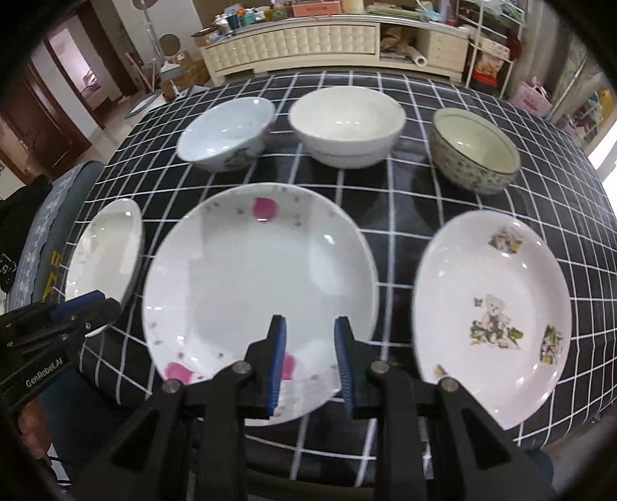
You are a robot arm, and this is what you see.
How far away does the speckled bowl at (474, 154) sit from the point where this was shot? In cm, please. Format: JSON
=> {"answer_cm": 21}
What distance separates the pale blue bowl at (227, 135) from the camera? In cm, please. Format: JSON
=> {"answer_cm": 26}
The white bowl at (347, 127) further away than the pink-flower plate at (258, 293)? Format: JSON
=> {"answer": true}
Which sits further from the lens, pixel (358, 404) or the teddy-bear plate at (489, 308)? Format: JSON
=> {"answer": "teddy-bear plate at (489, 308)"}
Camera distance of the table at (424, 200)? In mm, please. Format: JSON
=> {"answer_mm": 207}
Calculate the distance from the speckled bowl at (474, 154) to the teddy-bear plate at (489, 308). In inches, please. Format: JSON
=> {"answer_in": 7}
